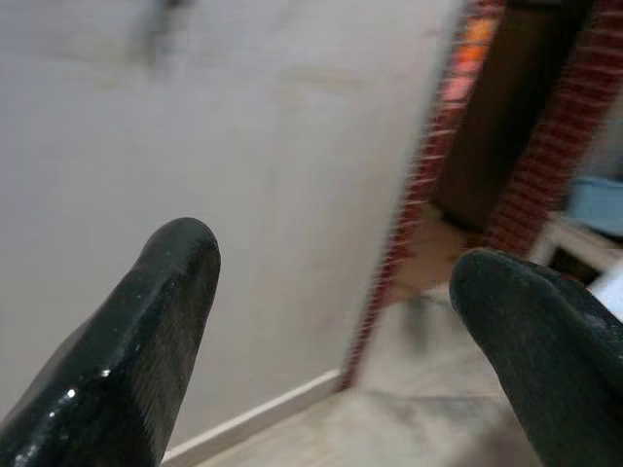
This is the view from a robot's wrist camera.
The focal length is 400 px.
What's the depth to the surface at column 469, row 15? (in centimeters)
=> The camera is 62 centimetres from the surface at column 469, row 15.
Next: the surface at column 274, row 254 or the surface at column 154, row 346, which is closer to the camera?
=> The surface at column 154, row 346 is the nearer one.
Looking at this photo, is the surface at column 230, row 46 or the surface at column 483, row 275 farther from where the picture was taken?
=> The surface at column 230, row 46 is farther.
I want to know how far the surface at column 271, row 55 is from the camera. (in centimeters)
=> Approximately 48 centimetres.
What's the z-distance of the surface at column 155, row 91 from the camera? (in centimeters)
=> Around 42 centimetres.
What's the 3D distance the surface at column 271, row 55 to the surface at column 155, row 91? (in centimeters)
=> It comes to 15 centimetres.
